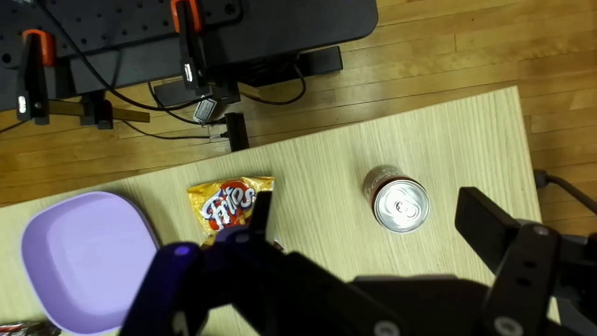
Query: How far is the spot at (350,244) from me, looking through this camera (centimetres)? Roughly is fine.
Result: The estimated depth of the spot at (350,244) from the camera is 45 cm.
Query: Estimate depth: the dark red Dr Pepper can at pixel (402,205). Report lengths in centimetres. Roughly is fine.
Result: The z-distance from the camera to the dark red Dr Pepper can at pixel (402,205) is 34 cm.
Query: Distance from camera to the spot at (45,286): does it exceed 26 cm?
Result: Yes.
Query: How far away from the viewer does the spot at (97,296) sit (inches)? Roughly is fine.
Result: The range from the camera to the spot at (97,296) is 19 in.
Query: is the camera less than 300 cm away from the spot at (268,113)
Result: Yes.
